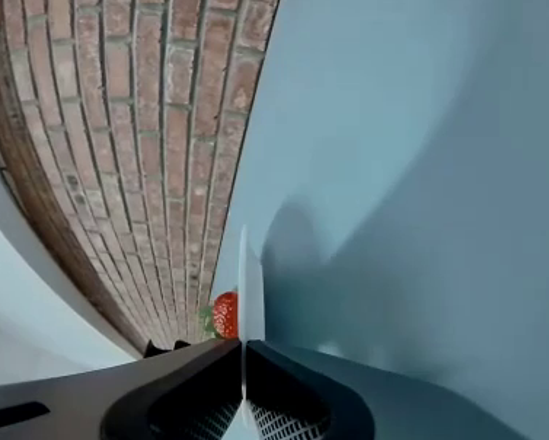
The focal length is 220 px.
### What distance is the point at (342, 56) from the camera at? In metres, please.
Approximately 0.130 metres.

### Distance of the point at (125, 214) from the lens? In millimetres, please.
Approximately 551 millimetres.

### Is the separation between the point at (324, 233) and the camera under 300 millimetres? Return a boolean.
True

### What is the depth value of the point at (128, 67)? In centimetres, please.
Approximately 30.1 centimetres.

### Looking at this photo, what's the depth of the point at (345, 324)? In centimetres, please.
Approximately 10.8 centimetres.

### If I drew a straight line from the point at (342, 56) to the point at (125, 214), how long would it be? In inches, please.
Approximately 25.3 inches.

